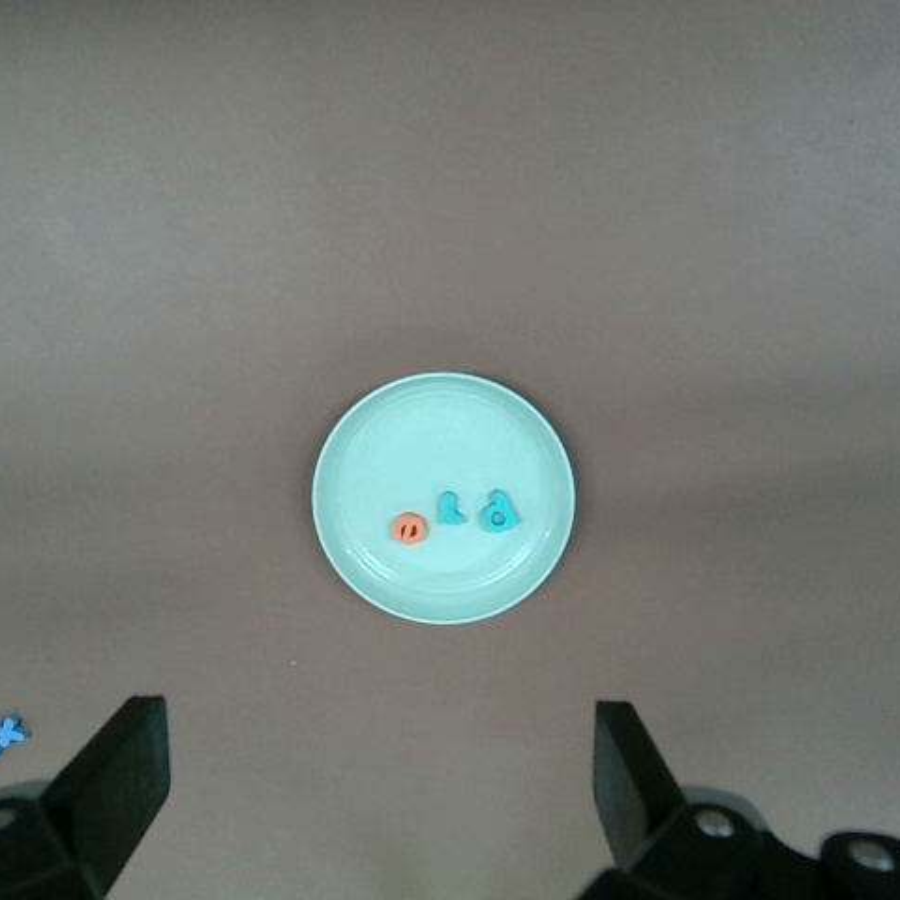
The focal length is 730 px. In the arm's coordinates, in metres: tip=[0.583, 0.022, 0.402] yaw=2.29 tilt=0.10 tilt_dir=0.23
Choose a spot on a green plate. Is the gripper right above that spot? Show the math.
Green plate: at (443, 415)
Where the gripper would land: (441, 423)
Error right in the image ~ 0.001 m
Error up in the image ~ 0.007 m
Image right, in the arm's axes = (cos(yaw), sin(yaw)) = (cos(2.29), sin(2.29)) = (-0.659, 0.752)
Image up, in the arm's axes = (-sin(yaw), cos(yaw)) = (-0.752, -0.659)
Move = error right * image right + error up * image up = 0.001 * (-0.659, 0.752) + 0.007 * (-0.752, -0.659) = (-0.006, -0.004) m
Target = tip + move = (0.583, 0.022) + (-0.006, -0.004) = (0.577, 0.018) m
Distance to move = sqrt((-0.006)**2 + (-0.004)**2) = 0.007 m
Lined up (within 0.02 m)? 0.007 < 0.02, so yes
